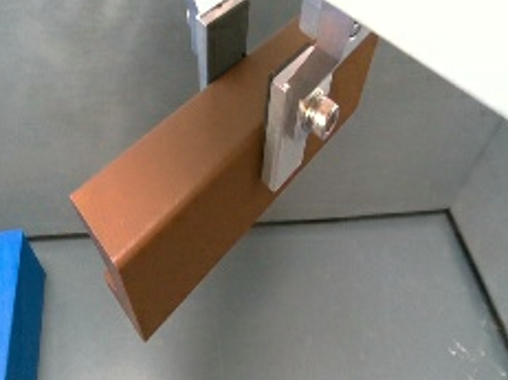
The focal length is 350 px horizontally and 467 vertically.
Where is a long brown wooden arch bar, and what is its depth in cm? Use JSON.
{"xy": [161, 214], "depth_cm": 11.4}
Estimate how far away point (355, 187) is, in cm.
33.6
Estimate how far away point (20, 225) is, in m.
0.303
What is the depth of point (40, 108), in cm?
29.0
